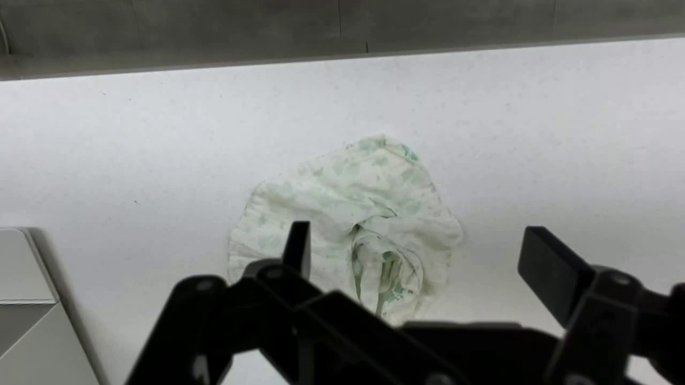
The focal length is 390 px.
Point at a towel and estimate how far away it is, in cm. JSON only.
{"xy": [343, 197], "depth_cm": 39.9}
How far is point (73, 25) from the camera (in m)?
1.240
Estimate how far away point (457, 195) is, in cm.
39.8
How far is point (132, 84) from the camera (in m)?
0.366
